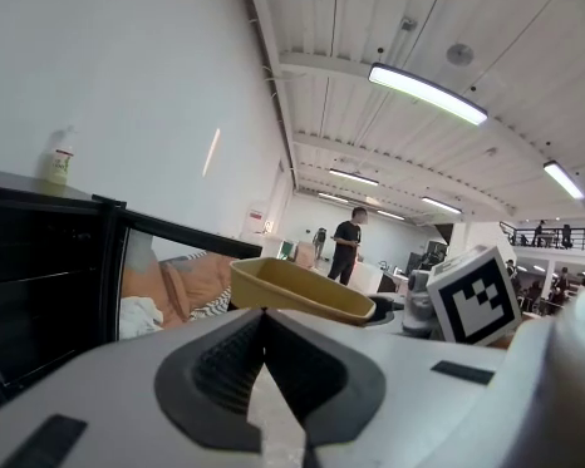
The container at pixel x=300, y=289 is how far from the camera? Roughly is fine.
289 mm
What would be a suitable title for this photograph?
Gripper Before a Yellow Container
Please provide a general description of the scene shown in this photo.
The photo shows a large indoor space with white walls, a high ceiling and long strip lights. In the foreground, a gripper is positioned over a pale surface, with a yellow container and a white cube bearing a black-and-white marker beyond it. A person in dark clothing stands farther back, and more people are visible on the right.
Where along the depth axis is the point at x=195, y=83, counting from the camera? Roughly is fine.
839 mm
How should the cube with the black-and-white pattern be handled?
Grip it gently, keeping the pattern uncovered.
